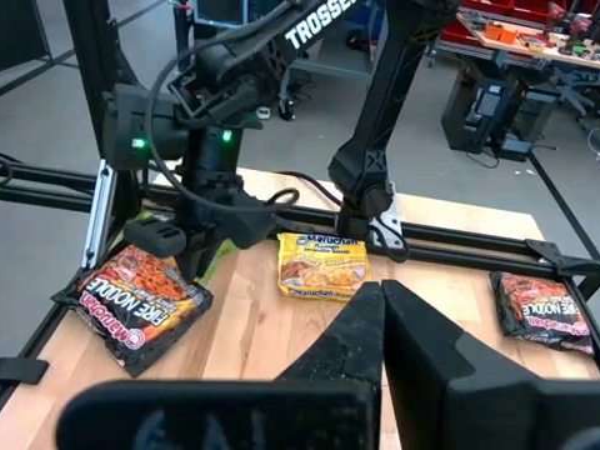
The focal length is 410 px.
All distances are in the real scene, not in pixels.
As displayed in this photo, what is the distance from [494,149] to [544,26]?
0.944m

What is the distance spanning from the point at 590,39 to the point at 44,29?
12.438ft

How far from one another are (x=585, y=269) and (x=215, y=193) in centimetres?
60.9

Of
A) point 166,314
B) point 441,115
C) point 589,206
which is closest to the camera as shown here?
point 166,314

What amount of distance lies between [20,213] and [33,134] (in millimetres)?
647

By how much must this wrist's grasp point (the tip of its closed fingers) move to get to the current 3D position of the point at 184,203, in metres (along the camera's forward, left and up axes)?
(0.349, 0.146, 0.043)

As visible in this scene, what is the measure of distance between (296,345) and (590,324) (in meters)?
0.447

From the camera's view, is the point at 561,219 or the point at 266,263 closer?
the point at 266,263

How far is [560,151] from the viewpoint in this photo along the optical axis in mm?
2883

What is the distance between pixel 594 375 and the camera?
52.2cm

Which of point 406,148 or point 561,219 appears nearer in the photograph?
point 561,219

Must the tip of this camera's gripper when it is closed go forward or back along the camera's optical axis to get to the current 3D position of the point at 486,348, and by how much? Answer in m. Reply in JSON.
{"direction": "back", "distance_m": 0.042}

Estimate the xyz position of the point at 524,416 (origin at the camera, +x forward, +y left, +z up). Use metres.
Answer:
(0.036, -0.021, -0.018)

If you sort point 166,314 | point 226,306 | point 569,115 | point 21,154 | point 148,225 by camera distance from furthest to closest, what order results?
point 569,115 → point 21,154 → point 226,306 → point 166,314 → point 148,225

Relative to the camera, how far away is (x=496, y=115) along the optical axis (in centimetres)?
256.6

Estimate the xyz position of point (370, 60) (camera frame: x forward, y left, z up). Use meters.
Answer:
(2.685, -0.477, 1.104)

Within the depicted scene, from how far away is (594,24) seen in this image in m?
2.588

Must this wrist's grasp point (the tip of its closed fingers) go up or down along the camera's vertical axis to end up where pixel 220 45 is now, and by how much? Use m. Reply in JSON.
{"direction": "up", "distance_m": 0.191}

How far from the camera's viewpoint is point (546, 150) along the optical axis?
2.874 metres

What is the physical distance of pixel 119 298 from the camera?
0.502m

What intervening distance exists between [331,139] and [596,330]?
2143 millimetres

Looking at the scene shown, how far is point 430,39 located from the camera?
0.478 m

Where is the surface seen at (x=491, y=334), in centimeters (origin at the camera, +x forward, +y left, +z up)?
(55.8, -27.7, -15.8)

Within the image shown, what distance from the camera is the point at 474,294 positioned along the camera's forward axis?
2.011 feet

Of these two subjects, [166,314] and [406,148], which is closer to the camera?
[166,314]

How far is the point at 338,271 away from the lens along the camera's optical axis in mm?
581

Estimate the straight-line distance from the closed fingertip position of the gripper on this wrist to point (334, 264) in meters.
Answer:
0.486
